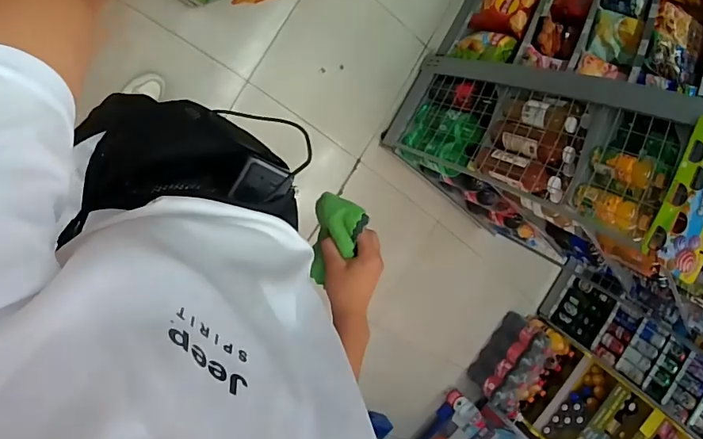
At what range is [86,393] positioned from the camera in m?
0.144

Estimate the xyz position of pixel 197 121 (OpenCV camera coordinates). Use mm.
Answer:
(-148, -96, 451)

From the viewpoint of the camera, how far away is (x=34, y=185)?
164 millimetres

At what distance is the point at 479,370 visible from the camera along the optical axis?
2.396 meters

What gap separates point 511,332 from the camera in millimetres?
2393

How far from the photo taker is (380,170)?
5.859 ft

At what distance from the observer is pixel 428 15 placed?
63.85 inches

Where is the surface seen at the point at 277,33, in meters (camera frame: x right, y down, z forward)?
(-0.207, -0.577, 1.432)

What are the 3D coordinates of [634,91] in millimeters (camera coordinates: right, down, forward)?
(749, -289, 1056)

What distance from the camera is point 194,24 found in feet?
4.309

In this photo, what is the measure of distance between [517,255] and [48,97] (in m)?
2.284

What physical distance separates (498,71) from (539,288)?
1.455m

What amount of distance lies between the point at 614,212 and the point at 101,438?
106.5 centimetres

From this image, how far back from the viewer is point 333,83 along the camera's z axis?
62.37 inches

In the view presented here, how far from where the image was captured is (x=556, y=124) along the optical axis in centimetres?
118.9
